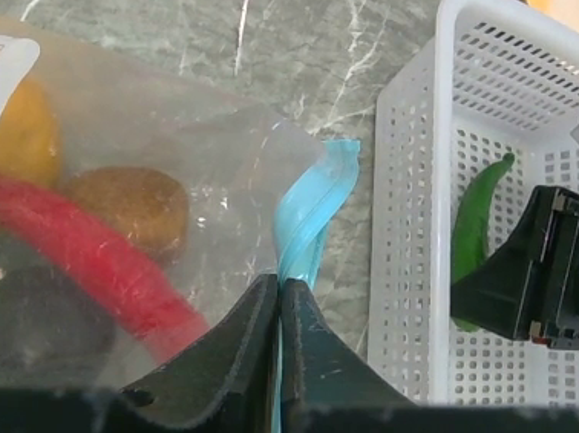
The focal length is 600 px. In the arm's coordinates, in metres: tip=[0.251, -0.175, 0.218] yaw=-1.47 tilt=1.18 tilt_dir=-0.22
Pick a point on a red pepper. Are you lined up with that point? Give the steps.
Red pepper: at (115, 273)
Where the gripper would land if it went straight down: (71, 307)
Offset right in the picture ≈ 0.008 m
Offset up in the picture ≈ 0.015 m
Picture right, in the arm's axes = (cos(yaw), sin(yaw)) = (cos(-1.47), sin(-1.47)) = (0.101, -0.995)
Picture up, in the arm's axes = (-sin(yaw), cos(yaw)) = (0.995, 0.101)
Move = offset right · picture right + offset up · picture up = 0.008 · (0.101, -0.995) + 0.015 · (0.995, 0.101) = (0.016, -0.006) m
Goal = tip + move = (0.251, -0.175) + (0.016, -0.006) = (0.267, -0.181) m
Length of the move = √(0.016² + (-0.006)²) = 0.017 m
Lined up (within 0.02 m)? 0.017 < 0.02, so yes
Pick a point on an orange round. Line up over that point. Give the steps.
Orange round: at (23, 147)
Where the gripper would land if it went straight down: (71, 307)
Offset right in the picture ≈ -0.029 m
Offset up in the picture ≈ 0.076 m
Picture right, in the arm's axes = (cos(yaw), sin(yaw)) = (cos(-1.47), sin(-1.47)) = (0.101, -0.995)
Picture up, in the arm's axes = (-sin(yaw), cos(yaw)) = (0.995, 0.101)
Move = offset right · picture right + offset up · picture up = -0.029 · (0.101, -0.995) + 0.076 · (0.995, 0.101) = (0.073, 0.037) m
Goal = tip + move = (0.251, -0.175) + (0.073, 0.037) = (0.324, -0.138) m
Length of the move = √(0.073² + 0.037²) = 0.082 m
Lined up before the move (within 0.02 m)? 0.082 ≥ 0.02, so no
